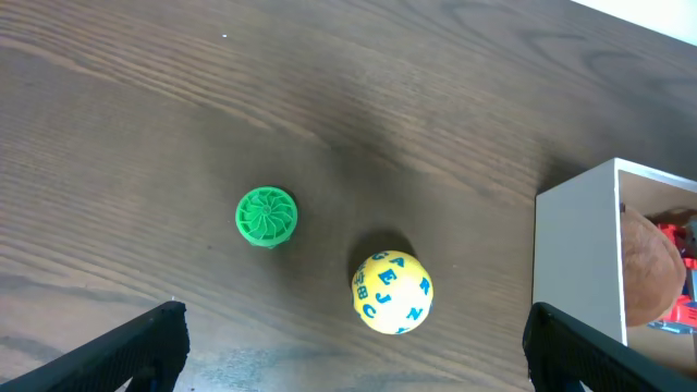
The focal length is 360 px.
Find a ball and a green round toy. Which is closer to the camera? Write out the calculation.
Ball: at (390, 283), depth ≈ 26.3 cm
Green round toy: at (267, 208), depth ≈ 30.3 cm
Comparison: 26.3 < 30.3
Closer: ball
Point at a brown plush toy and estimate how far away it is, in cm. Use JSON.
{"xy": [651, 260], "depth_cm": 28.7}
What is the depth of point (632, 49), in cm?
49.8
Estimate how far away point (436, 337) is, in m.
0.319
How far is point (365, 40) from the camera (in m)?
0.417
